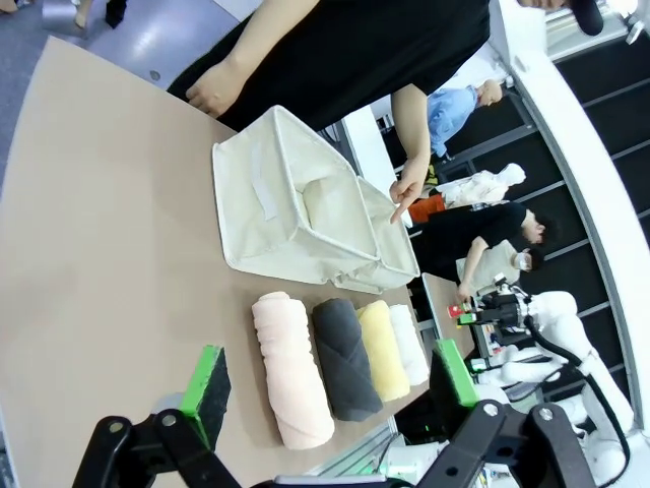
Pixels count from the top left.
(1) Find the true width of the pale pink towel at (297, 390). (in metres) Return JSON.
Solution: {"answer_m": 0.066}
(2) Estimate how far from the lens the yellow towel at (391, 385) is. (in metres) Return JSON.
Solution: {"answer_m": 0.716}
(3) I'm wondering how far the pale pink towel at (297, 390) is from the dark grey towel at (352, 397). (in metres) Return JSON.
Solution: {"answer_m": 0.149}
